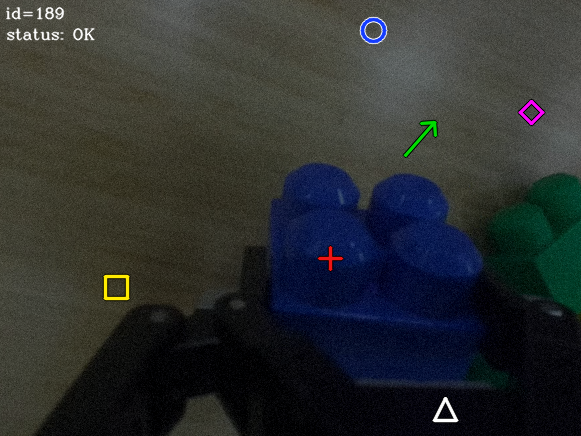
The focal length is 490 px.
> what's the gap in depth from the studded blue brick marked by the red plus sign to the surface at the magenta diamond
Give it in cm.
15.3
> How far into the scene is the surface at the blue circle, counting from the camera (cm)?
24.6
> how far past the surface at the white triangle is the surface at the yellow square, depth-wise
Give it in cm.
10.5
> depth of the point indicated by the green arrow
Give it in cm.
25.7
